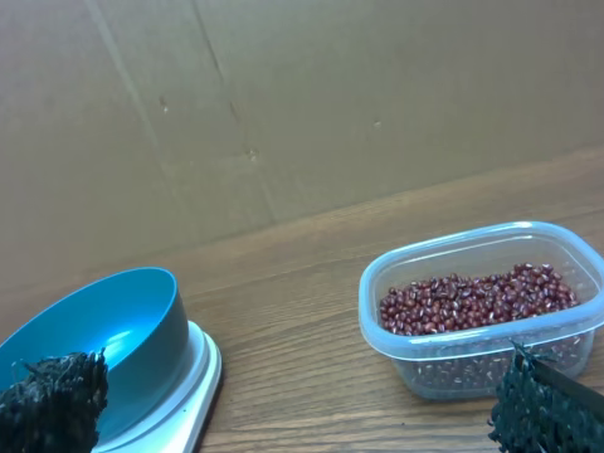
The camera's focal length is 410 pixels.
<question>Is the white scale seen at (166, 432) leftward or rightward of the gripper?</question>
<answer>Left</answer>
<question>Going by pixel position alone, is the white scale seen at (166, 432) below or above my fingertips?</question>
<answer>Below</answer>
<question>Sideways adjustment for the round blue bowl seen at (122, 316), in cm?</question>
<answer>Left: 18.6 cm</answer>
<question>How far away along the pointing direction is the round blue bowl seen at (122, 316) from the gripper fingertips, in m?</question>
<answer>0.257 m</answer>
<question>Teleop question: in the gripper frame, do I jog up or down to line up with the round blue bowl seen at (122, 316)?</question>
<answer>Down</answer>
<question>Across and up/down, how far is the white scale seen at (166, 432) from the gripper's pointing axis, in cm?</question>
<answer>Left: 10.9 cm, then down: 20.3 cm</answer>
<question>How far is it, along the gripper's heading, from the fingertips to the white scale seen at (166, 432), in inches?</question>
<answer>5.7 in</answer>
